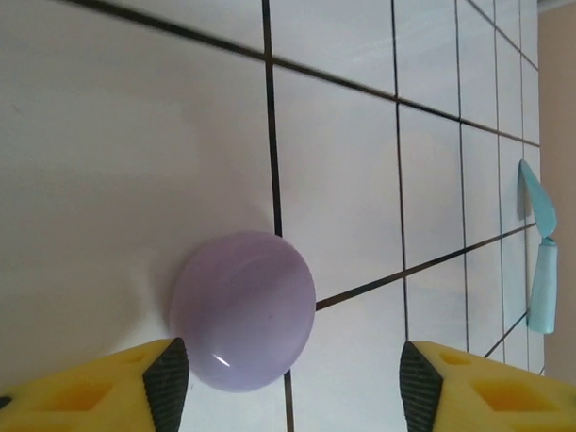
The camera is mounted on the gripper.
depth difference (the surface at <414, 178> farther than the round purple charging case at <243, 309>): 12.1 centimetres
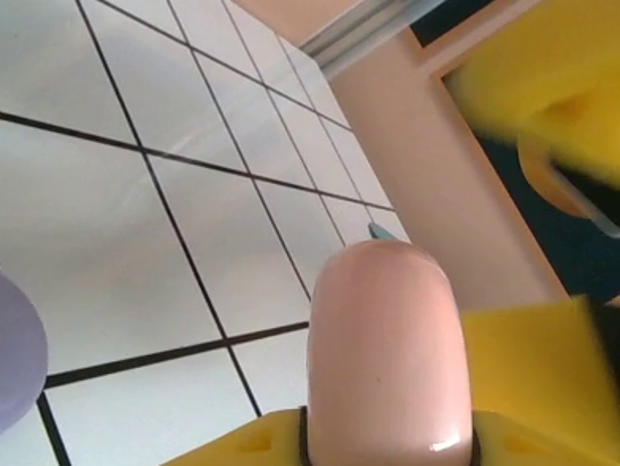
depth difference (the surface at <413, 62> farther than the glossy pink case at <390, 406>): 65.4 centimetres
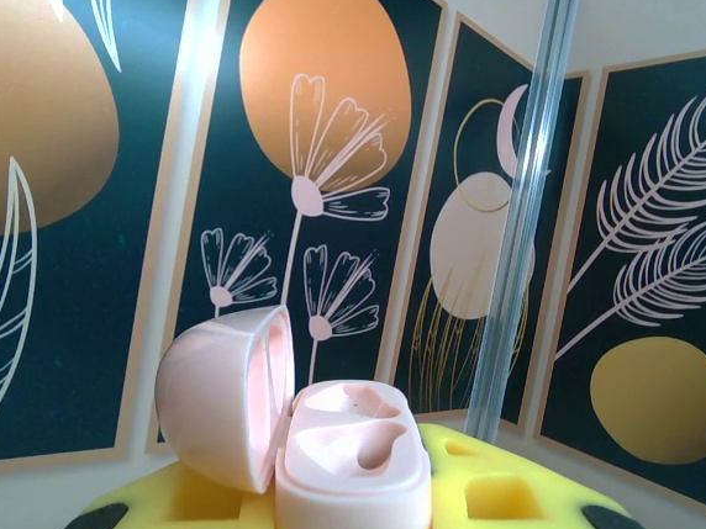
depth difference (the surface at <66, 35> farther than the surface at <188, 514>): 35.6 centimetres
